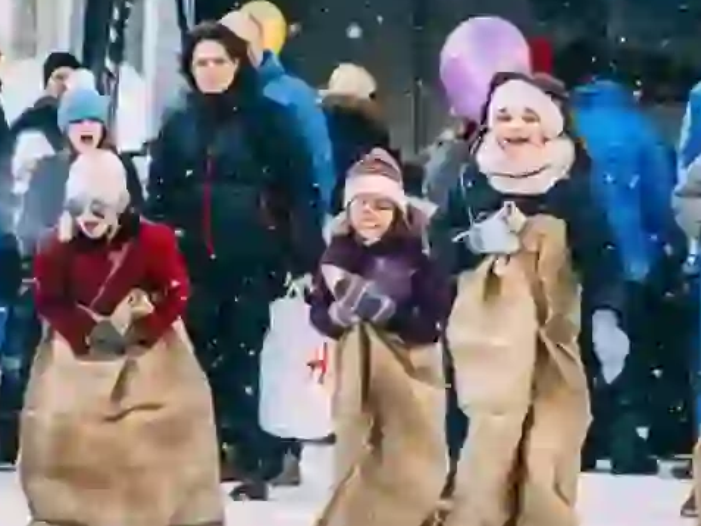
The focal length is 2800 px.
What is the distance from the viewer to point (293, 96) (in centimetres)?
946

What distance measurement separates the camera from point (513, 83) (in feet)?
23.7

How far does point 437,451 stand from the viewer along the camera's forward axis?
782 centimetres

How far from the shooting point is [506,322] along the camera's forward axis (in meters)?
7.17

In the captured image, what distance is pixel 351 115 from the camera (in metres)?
10.7

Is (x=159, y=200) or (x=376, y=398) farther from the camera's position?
(x=159, y=200)

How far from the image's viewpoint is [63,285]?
812 centimetres

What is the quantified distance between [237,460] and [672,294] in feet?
6.42

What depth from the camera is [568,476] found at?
7.12m

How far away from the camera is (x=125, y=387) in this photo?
8.16m

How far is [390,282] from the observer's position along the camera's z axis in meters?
7.74

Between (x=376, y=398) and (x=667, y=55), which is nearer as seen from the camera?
(x=376, y=398)

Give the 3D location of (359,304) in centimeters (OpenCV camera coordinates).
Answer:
(2, 12, 772)

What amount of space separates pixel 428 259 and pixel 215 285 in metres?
2.12

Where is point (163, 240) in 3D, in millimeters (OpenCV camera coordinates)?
(-535, -66, 8125)

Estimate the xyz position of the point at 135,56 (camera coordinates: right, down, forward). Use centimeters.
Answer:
(-156, -151, 2063)

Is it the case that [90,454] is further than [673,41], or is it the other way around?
[673,41]

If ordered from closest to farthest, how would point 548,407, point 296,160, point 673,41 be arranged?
point 548,407 < point 296,160 < point 673,41

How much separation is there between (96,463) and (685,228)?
7.17 feet

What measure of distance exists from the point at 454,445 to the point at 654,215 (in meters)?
1.54

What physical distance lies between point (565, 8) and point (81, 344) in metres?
5.91

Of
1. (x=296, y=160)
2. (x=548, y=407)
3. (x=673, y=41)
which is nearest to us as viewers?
(x=548, y=407)

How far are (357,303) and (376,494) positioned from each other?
551 mm
